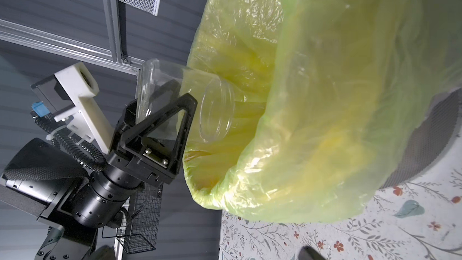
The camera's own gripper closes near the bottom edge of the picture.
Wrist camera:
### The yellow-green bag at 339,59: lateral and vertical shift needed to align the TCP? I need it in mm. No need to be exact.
right: 64 millimetres, up: 84 millimetres

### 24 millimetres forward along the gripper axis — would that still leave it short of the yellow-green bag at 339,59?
yes

